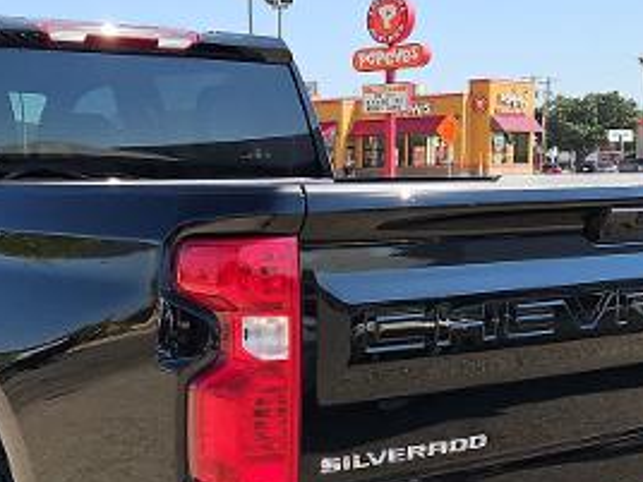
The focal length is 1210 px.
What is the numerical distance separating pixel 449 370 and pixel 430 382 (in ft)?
0.17

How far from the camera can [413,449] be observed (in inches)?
92.9

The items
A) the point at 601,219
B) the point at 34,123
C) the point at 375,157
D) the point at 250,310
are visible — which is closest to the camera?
the point at 250,310

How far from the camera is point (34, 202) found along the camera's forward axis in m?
2.65

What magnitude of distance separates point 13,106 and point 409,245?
2008 millimetres

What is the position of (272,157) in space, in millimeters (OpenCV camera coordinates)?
(-187, -313, 4593)

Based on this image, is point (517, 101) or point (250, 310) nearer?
point (250, 310)

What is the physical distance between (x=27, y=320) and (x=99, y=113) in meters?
1.58

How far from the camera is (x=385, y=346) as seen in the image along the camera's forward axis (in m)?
2.29

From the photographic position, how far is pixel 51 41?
13.3 feet

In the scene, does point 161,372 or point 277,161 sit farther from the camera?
point 277,161

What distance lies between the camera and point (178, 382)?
2.21m

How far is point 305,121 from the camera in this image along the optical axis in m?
4.78

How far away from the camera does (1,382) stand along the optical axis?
2.63 m

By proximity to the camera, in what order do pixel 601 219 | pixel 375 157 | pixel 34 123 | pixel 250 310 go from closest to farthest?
pixel 250 310
pixel 601 219
pixel 34 123
pixel 375 157

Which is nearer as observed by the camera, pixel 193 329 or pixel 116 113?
pixel 193 329

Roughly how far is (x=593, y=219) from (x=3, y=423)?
137cm

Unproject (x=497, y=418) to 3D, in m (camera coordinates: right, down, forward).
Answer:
(0.36, 0.37, 2.50)

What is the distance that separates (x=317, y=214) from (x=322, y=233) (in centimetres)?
4

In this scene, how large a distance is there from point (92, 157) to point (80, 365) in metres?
1.67

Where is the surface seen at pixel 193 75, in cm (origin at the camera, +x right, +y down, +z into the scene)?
(-46, -58, 434)

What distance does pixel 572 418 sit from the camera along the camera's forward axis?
8.72 ft

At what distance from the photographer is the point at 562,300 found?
2.59m
